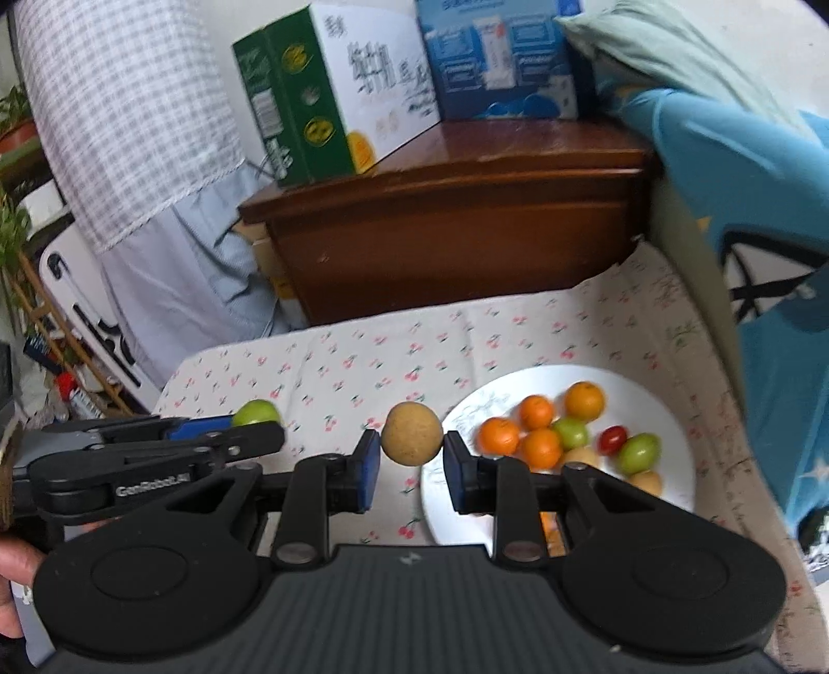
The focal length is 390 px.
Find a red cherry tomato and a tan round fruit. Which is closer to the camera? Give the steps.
Red cherry tomato: at (613, 438), depth ≈ 25.3 cm
Tan round fruit: at (413, 433), depth ≈ 14.0 cm
Depths: 14.0 < 25.3
Closer to the camera: tan round fruit
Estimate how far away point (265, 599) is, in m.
0.044
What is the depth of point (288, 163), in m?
0.387
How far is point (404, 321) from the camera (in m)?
0.442
